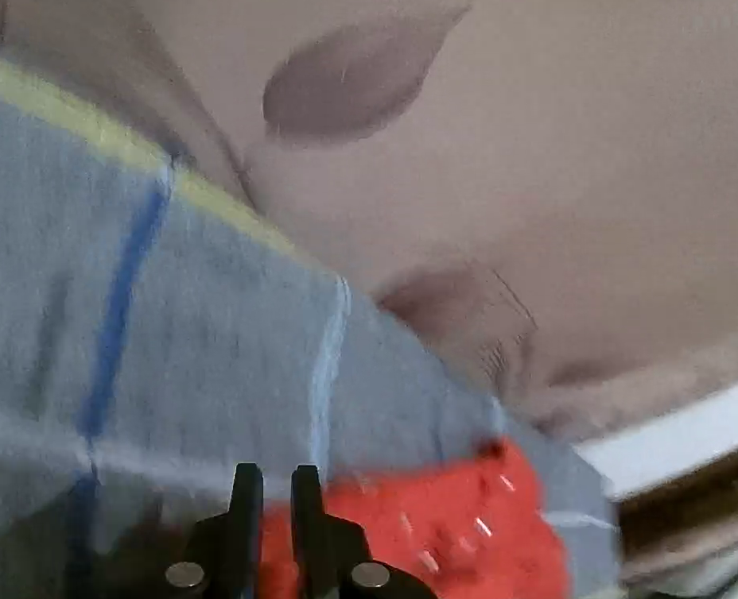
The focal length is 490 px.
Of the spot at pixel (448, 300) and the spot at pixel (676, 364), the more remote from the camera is the spot at pixel (676, 364).
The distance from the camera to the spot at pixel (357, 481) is 8 inches.
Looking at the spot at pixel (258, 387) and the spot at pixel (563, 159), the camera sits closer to the spot at pixel (258, 387).
